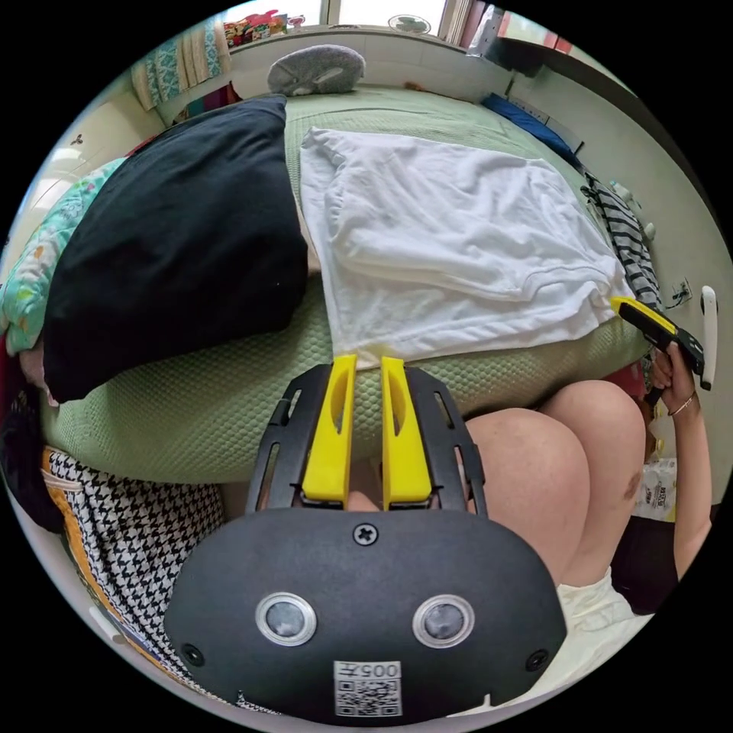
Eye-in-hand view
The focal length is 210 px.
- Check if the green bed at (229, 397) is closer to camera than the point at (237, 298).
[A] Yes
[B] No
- [B]
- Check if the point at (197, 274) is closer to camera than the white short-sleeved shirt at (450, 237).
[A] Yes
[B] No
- [A]
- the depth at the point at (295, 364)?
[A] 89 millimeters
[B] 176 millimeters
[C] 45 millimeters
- [B]
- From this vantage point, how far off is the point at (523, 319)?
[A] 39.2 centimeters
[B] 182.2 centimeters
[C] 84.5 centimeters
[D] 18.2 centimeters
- [D]
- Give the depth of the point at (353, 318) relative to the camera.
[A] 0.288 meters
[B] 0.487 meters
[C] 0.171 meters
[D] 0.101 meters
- [C]
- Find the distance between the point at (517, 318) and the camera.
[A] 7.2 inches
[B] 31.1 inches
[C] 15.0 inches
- [A]
